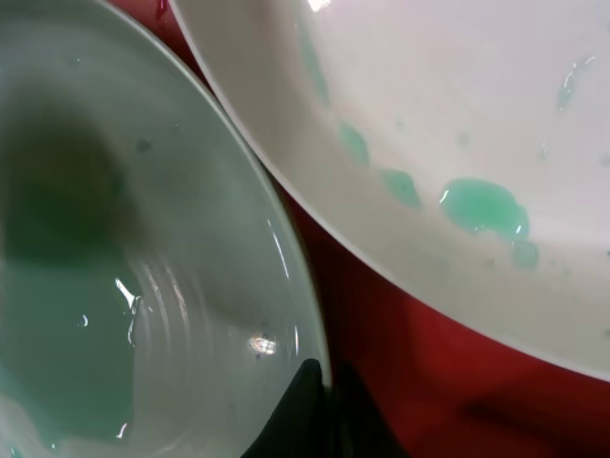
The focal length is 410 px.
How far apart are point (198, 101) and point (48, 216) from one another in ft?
0.22

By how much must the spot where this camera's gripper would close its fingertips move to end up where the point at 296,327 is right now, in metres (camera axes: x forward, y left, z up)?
(0.009, 0.007, 0.010)

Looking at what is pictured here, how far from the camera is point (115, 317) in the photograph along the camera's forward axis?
13.0cm

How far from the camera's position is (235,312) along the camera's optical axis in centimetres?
11.1

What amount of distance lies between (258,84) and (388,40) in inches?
1.15

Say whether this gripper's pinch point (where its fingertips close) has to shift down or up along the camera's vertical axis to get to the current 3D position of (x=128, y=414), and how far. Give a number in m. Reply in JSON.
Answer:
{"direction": "down", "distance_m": 0.024}

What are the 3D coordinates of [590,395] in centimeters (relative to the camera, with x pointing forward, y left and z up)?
(8.4, -6.1, -3.5)

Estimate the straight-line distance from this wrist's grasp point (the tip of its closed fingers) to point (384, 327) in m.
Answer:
0.02

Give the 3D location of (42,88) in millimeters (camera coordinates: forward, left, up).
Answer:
(120, 74, 40)

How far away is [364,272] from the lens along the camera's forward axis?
9.7cm

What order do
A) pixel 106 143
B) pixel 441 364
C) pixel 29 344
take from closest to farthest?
pixel 441 364
pixel 106 143
pixel 29 344

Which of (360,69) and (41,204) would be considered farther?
(41,204)

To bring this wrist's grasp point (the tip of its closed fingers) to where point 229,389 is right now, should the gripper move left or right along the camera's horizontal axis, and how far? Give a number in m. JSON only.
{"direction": "left", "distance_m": 0.026}

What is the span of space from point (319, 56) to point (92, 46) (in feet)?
0.21

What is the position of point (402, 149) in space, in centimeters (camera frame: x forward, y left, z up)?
(8.4, -2.0, 1.6)

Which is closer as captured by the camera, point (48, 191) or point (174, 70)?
point (174, 70)

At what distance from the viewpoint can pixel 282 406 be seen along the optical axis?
70 mm

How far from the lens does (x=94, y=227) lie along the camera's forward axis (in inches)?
4.90

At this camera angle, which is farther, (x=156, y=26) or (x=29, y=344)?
(x=29, y=344)

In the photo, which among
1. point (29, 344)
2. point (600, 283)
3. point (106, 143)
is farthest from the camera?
point (29, 344)

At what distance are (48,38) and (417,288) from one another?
4.59 inches

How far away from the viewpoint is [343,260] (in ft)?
0.32

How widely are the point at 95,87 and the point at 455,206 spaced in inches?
3.85

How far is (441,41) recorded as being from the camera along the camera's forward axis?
0.08 m

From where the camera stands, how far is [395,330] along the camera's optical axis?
0.319 ft

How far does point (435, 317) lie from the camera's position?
0.09 metres
